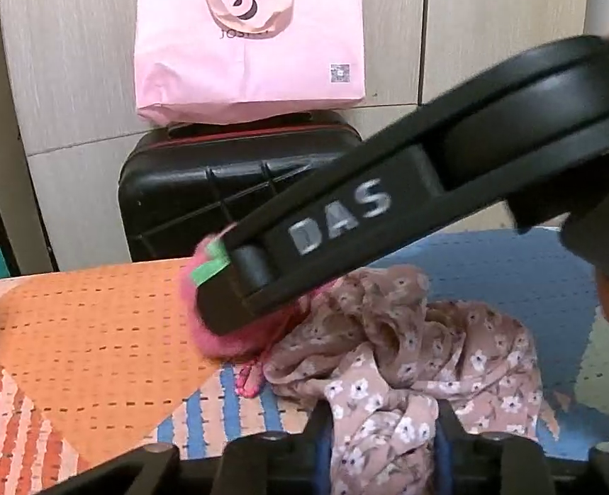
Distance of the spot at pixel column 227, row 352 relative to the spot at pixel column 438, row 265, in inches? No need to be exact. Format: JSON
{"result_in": 4}
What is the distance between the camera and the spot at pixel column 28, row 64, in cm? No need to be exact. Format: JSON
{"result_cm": 73}
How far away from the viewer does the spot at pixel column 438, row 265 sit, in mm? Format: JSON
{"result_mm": 238}
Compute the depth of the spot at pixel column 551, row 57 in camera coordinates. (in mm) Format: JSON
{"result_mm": 61}
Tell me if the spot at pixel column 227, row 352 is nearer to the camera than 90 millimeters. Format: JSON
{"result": false}
